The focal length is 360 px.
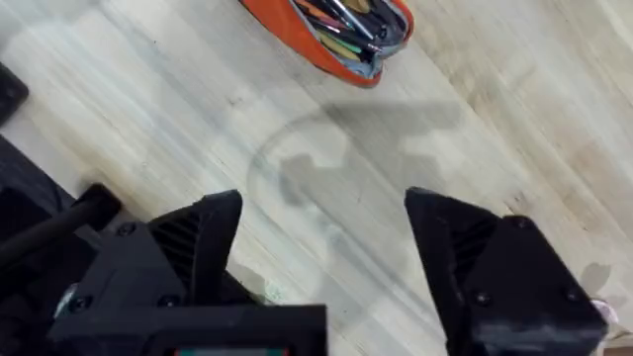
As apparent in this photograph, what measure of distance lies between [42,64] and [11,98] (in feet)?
0.173

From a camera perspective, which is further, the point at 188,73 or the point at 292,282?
the point at 292,282

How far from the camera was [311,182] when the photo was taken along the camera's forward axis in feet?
1.535

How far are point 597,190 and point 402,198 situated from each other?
9.96 inches

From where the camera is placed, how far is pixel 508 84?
440 millimetres

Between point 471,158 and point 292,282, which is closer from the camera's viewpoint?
point 471,158

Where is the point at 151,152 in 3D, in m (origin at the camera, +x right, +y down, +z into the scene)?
(-0.215, -0.025, 0.460)

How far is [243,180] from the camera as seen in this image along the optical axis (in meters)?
0.468

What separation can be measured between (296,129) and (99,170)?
0.260m

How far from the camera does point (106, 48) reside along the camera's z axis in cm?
43.3

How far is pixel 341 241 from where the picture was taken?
0.485 m

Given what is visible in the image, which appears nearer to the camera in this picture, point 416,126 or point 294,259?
point 416,126

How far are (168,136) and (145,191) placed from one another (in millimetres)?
80

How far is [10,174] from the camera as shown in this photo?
1214 millimetres

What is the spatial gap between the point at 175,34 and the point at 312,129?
19.7 centimetres

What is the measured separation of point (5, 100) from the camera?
429mm

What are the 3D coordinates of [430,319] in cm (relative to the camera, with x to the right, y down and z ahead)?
(15.4, 20.8, 50.9)

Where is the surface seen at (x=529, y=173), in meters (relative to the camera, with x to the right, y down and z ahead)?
(0.267, 0.001, 0.463)

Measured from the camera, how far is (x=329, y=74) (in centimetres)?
43.9

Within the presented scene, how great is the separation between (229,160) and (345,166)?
0.486ft

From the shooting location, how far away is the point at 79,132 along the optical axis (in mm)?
455
